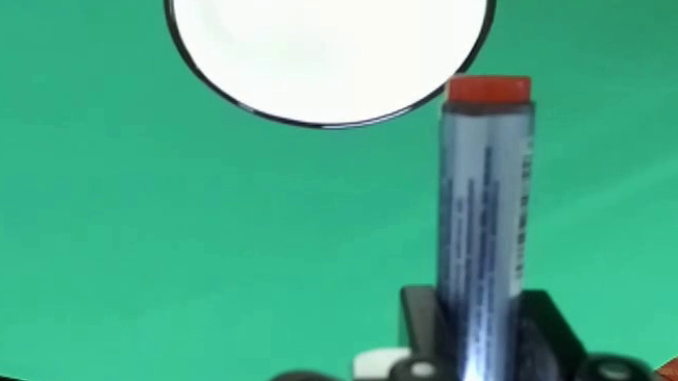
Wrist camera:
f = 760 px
**How far apart, point to point, are the surface at (353,146) and the marker located at (484,219)? Round it.**
10 inches.

**depth from camera for the marker located at (484,219)
Round it.**
6 inches.

**Could you estimate how far the surface at (148,64) is from the camera? Round it.**
14 inches.

**Which one is deeper in the image, the surface at (353,146) or the surface at (557,22)?**
The surface at (353,146).

**Is the surface at (113,195) further away from the camera than the surface at (307,113)?**
Yep.

**How far is the surface at (460,67) from me, looking through this camera? Round it.**
10 inches.

**does the surface at (617,261) sit further than 9 inches away from the lens**
Yep.

